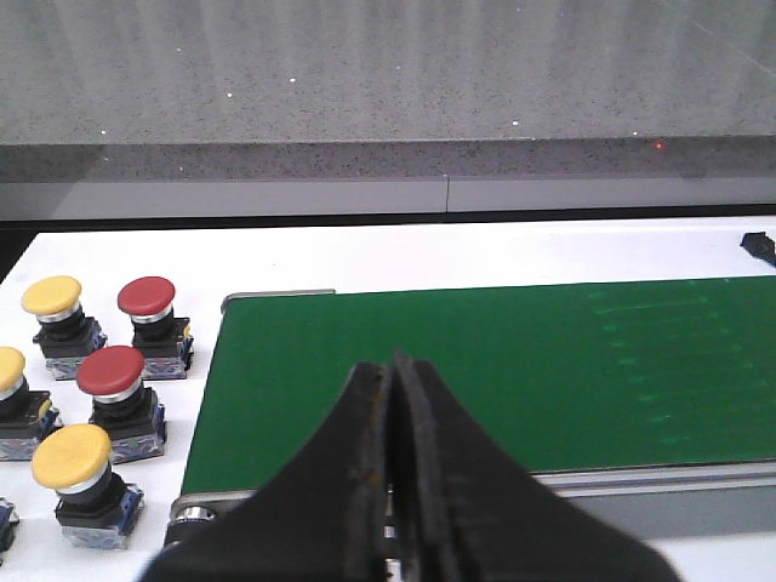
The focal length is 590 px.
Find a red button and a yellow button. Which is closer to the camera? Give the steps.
Red button: at (109, 372), depth ≈ 35.4 cm
Yellow button: at (74, 454), depth ≈ 31.1 cm
Compare the depths: 31.1 < 35.4
Answer: yellow button
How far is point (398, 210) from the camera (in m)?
0.610
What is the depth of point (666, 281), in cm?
42.9
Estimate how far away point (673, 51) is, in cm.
74.2
